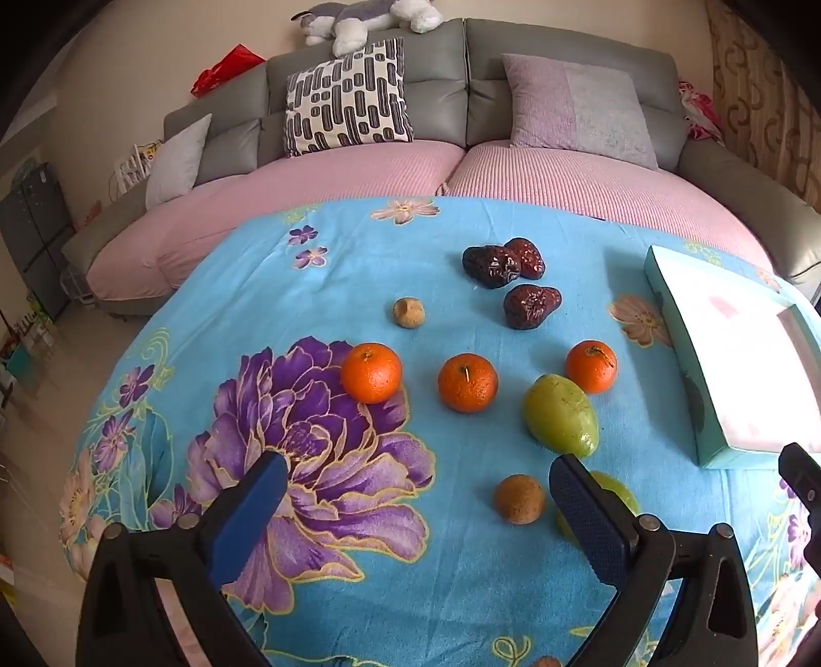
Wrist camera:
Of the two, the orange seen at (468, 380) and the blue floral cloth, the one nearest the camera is the blue floral cloth.
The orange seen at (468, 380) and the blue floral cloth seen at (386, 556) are 0.114m apart.
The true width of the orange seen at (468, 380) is 0.039m.
